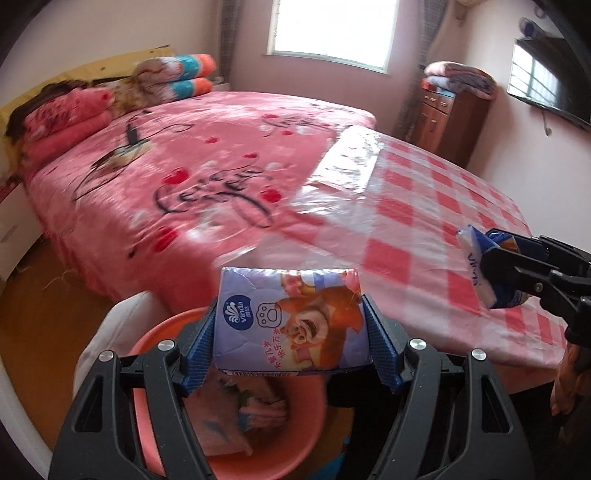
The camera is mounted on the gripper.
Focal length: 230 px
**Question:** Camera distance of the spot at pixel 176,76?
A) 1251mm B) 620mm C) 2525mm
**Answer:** A)

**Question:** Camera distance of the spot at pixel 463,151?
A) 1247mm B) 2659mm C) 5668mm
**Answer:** A)

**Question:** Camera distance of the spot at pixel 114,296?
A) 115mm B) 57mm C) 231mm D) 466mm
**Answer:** D)

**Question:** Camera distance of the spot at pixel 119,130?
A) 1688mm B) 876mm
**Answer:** B)

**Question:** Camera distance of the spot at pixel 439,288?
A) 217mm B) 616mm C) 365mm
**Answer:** A)

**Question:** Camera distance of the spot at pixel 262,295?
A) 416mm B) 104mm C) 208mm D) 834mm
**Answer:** B)

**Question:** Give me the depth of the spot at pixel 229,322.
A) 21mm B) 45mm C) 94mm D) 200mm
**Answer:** C)

